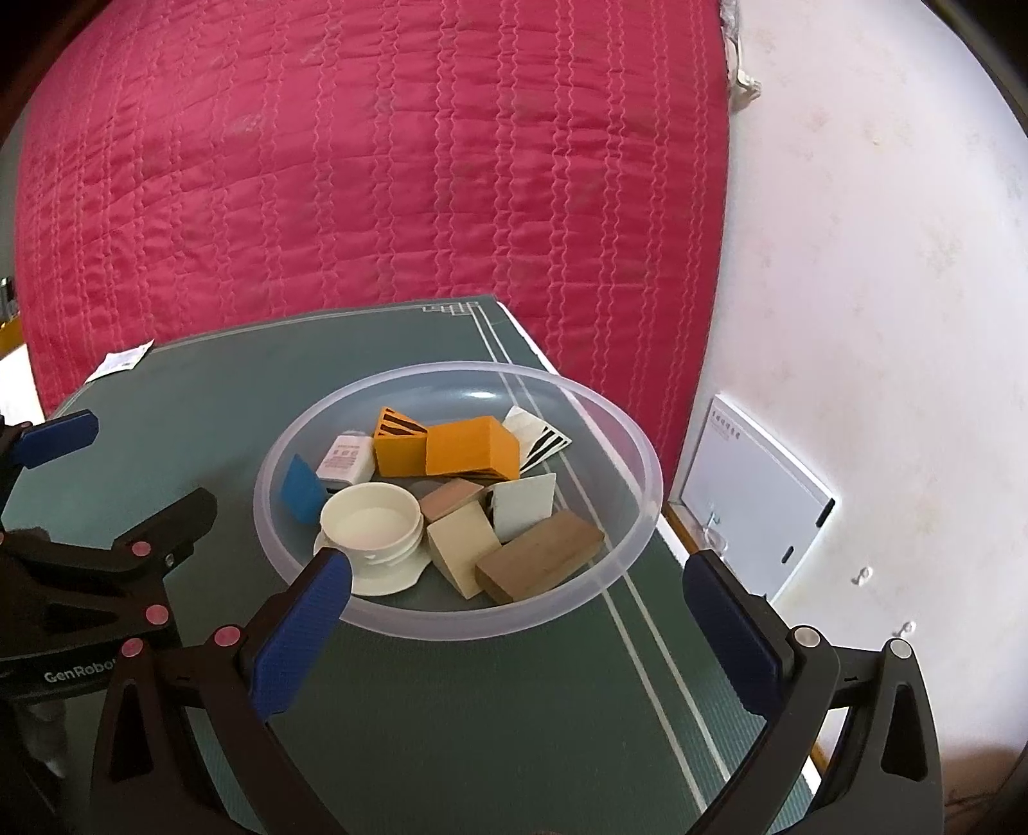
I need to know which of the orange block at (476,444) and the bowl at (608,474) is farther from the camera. bowl
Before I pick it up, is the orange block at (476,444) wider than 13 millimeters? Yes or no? Yes
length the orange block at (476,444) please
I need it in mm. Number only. 54
